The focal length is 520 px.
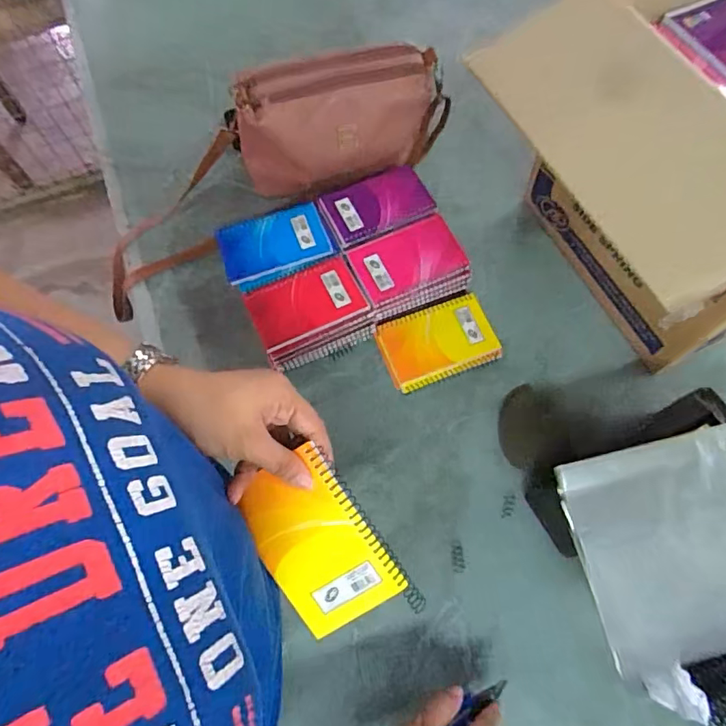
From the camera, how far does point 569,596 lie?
0.54 m

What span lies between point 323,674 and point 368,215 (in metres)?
0.52

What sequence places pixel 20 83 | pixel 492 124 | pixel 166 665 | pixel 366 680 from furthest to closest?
pixel 20 83, pixel 492 124, pixel 366 680, pixel 166 665

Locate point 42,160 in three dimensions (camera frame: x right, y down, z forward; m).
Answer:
(-0.971, -0.613, 1.576)

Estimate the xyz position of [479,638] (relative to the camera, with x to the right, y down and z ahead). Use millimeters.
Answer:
(116, 275, 517)

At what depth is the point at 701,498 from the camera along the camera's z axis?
0.46m

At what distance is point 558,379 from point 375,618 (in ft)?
1.11

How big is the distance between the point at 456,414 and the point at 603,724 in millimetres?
324

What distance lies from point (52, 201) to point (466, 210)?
4.846ft

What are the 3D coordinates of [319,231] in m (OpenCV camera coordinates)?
(-0.055, -0.166, 0.655)

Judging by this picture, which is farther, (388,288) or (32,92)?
(32,92)

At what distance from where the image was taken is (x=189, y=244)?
0.73m

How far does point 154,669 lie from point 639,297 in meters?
0.58

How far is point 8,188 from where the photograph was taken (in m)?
1.57

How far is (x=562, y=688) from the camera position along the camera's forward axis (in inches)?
19.71

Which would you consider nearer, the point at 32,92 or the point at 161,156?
the point at 161,156

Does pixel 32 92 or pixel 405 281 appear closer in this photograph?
pixel 405 281

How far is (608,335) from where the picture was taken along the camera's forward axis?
64.2cm

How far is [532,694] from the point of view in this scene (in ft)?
1.63

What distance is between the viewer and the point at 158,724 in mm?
183

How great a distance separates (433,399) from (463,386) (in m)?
0.04

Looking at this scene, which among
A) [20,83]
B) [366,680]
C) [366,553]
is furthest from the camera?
[20,83]

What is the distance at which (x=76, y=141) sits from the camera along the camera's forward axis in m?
1.57
